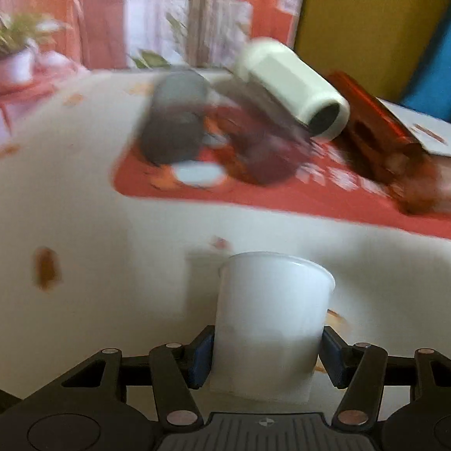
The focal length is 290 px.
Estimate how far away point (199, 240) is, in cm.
20.6
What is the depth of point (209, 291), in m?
0.185
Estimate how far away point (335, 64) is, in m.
0.503
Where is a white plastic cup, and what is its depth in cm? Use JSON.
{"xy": [272, 311], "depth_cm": 11.8}
